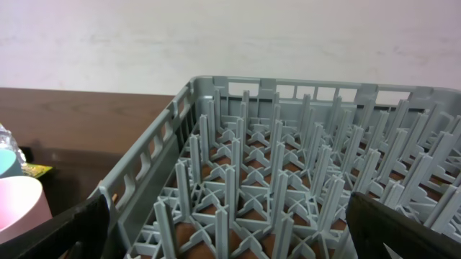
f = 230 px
Query: How far in front of the end effector tip, along its axis, is the blue cup at 11,162? I need it in cm. A rough figure will do. Digits only.
Result: 14
Query: Does the blue cup at 11,162 sit on the left-hand side of the gripper in this picture?
Result: yes
